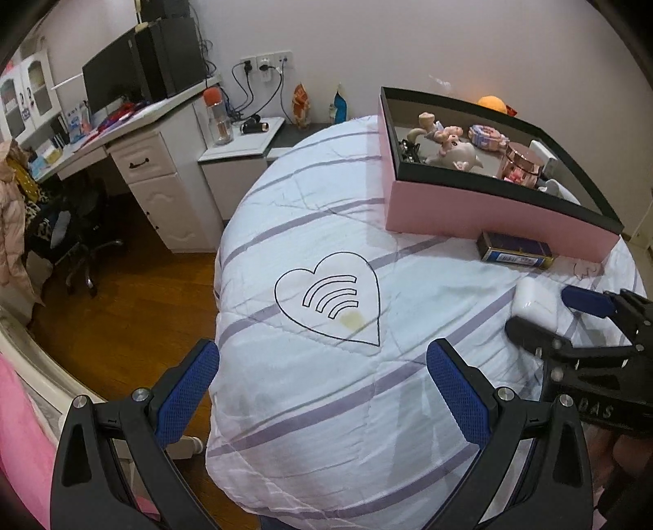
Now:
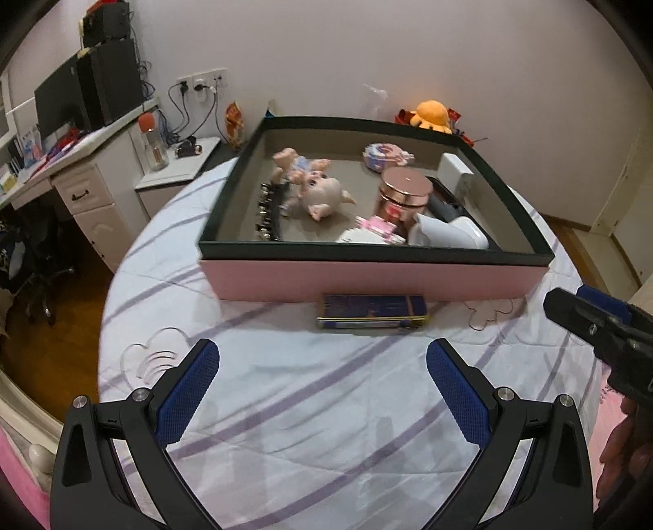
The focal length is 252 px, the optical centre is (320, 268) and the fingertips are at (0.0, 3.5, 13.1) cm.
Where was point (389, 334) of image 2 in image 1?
[529, 271]
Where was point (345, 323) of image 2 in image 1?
[503, 256]
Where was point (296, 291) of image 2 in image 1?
[462, 226]
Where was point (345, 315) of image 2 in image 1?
[504, 248]
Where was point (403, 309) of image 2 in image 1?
[538, 250]
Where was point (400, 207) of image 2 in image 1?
[523, 173]
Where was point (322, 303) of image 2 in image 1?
[486, 237]
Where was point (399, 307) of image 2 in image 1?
[536, 248]
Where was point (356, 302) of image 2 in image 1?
[507, 239]
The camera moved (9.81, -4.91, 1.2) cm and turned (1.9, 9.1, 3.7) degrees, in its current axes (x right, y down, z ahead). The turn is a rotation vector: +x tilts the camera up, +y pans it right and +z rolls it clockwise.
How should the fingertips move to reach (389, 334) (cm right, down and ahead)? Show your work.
Match in image 1: (529, 271)
Lens distortion: too large to triangulate
Depth ≈ 16.8 cm
Right of the camera ≈ 4.8 cm
Down from the camera ≈ 4.6 cm
From the fingertips = (right, down, depth) − fingertips = (4.8, 4.6, 16.8) − (0.0, 3.5, 13.1) = (4.8, 1.1, 3.7) cm
Between the fingers? no
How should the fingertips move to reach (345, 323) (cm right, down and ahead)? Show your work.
Match in image 1: (503, 256)
Lens distortion: too large to triangulate
Depth ≈ 16.4 cm
Right of the camera = (x − centre x) × depth ÷ focal length = (345 − 320) × 16.4 ÷ 252 = 1.6 cm
Down from the camera = (y − centre y) × depth ÷ focal length = (323 − 268) × 16.4 ÷ 252 = 3.6 cm
From the fingertips = (right, down, depth) − fingertips = (1.6, 3.6, 16.4) − (0.0, 3.5, 13.1) = (1.6, 0.1, 3.3) cm
Between the fingers? no
